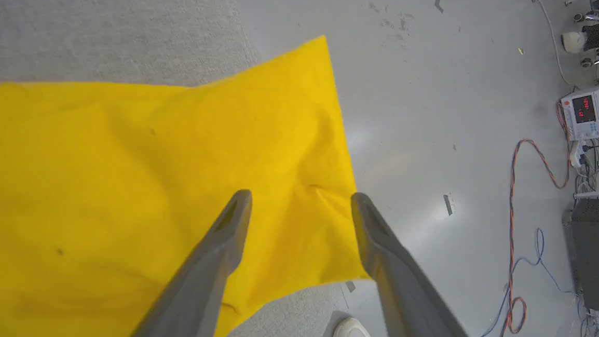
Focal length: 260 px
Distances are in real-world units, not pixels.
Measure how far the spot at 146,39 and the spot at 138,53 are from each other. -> ~1.1 cm
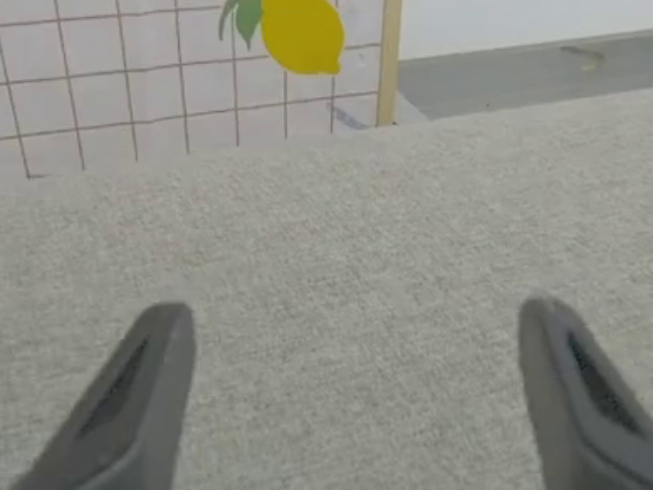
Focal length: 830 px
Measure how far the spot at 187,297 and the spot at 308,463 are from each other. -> ~5.7 cm
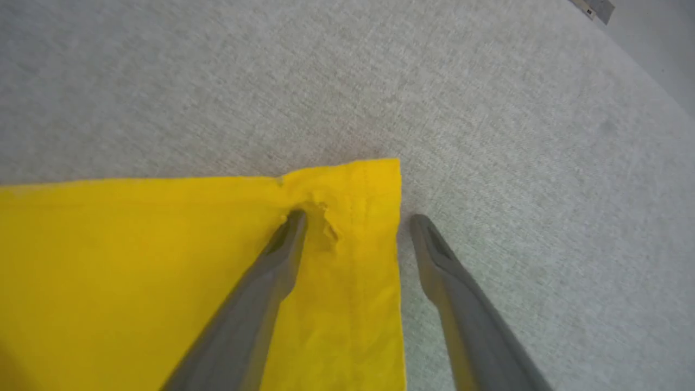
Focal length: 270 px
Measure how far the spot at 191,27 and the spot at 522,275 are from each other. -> ~16.6 cm
